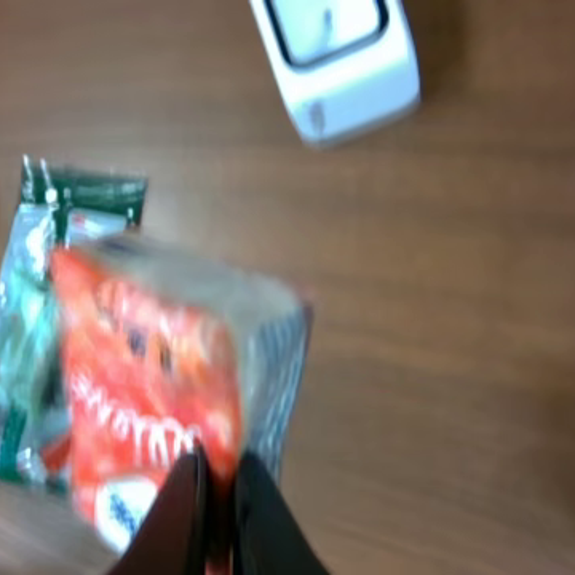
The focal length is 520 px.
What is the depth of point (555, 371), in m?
0.33
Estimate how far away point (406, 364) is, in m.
0.36
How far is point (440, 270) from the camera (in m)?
0.36
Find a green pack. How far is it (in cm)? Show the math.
Location: (82, 205)
Endpoints: (3, 477), (87, 171)
Span in pixels = √((87 - 3)² + (477 - 171)²) = 317 px
Real span ≈ 29.3 cm
Depth = focal length · real span / span in pixels = 520 · 29.3 / 317 = 48.1 cm
